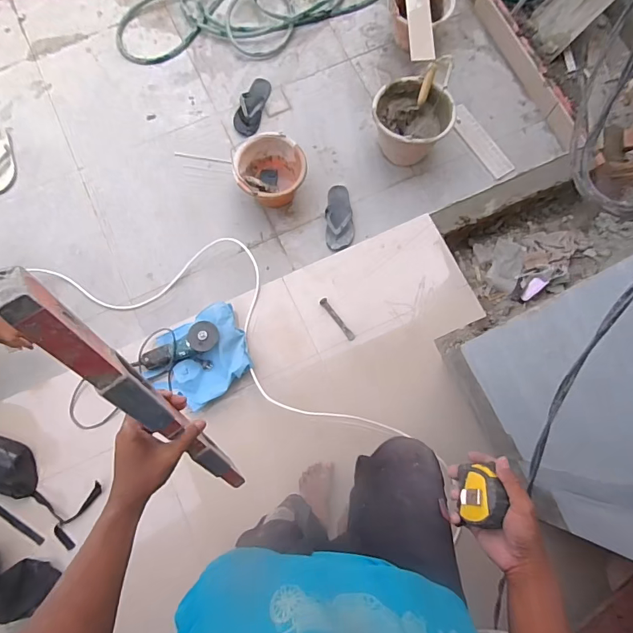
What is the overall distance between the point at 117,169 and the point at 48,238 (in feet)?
1.21

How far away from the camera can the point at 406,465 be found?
72.0cm

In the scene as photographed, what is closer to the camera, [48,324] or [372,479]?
[48,324]

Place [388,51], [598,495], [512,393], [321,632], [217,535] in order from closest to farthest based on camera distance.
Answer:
1. [321,632]
2. [598,495]
3. [512,393]
4. [217,535]
5. [388,51]

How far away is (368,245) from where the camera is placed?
4.613 feet

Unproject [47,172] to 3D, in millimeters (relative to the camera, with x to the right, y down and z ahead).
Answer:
(-1048, -554, 1643)

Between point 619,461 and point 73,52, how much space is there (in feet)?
7.52

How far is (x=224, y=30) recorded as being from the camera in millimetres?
1782

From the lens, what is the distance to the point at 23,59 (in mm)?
1761

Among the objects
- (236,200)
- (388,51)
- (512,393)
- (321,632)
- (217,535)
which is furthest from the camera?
(388,51)

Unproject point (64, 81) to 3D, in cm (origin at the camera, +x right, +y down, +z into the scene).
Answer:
(-101.4, -93.9, 172.6)

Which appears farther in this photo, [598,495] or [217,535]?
[217,535]

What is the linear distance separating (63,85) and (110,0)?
0.46 m

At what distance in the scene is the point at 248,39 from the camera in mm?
1765

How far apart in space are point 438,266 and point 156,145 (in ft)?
3.90

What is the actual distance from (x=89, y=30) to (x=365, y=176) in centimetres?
131.6

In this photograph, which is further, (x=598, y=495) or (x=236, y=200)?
(x=236, y=200)

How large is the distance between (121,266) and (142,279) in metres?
0.10

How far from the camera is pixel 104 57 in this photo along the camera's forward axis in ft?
5.77

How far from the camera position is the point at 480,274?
1572mm

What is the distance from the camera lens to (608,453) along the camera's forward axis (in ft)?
2.48

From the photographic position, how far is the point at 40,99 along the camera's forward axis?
1.72m

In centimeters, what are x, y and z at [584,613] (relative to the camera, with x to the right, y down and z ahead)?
(73.9, 82.1, 107.7)
